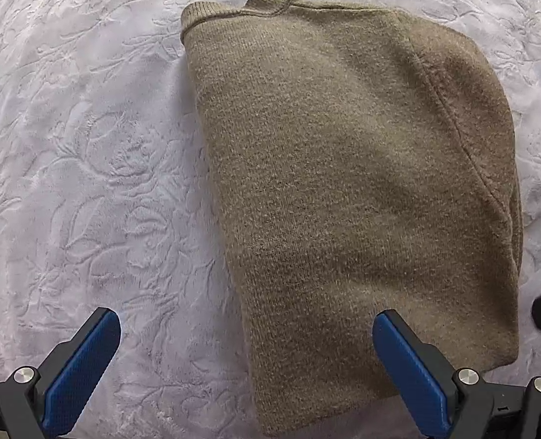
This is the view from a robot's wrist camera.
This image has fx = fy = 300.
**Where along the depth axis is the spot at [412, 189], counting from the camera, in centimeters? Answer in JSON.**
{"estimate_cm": 18.2}

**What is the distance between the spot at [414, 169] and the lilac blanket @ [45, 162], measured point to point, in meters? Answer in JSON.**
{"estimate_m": 0.325}

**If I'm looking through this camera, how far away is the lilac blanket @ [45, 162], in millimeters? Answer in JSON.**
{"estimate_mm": 241}

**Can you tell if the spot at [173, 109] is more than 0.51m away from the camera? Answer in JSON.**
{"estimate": false}

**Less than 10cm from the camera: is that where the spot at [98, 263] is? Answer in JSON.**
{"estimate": false}

